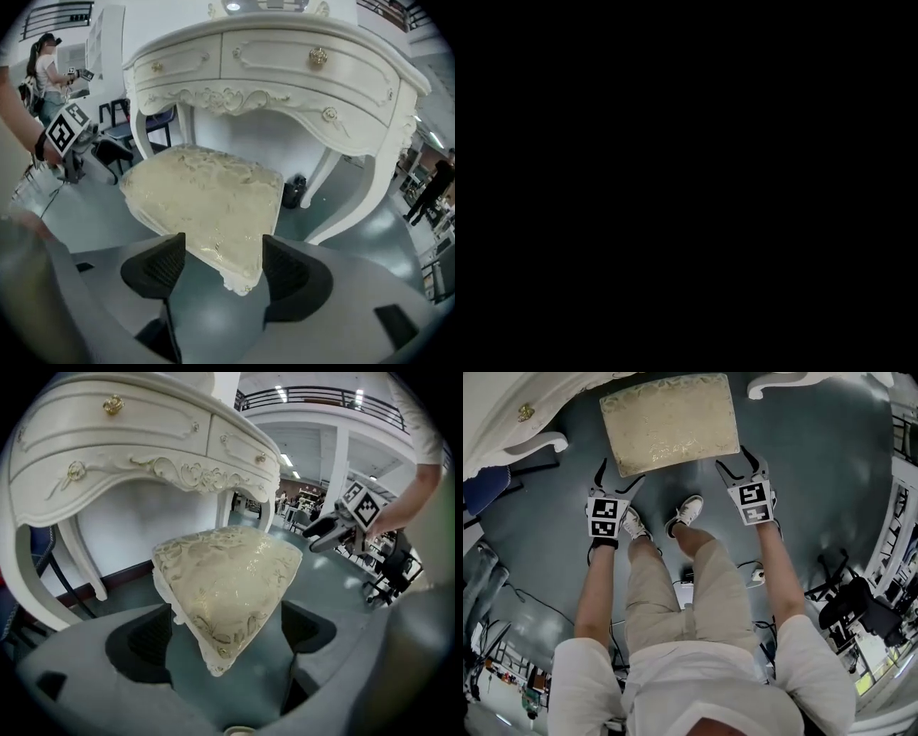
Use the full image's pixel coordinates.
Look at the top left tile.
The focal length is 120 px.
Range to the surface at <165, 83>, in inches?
Roughly 10.2 inches.

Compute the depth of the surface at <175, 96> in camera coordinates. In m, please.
The depth is 0.278 meters.

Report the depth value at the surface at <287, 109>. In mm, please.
Approximately 196 millimeters.

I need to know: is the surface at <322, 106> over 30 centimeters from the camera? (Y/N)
N

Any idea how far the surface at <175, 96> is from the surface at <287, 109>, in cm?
They're about 30.7 centimeters apart.

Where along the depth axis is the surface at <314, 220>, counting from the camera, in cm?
Looks like 66.3 centimeters.

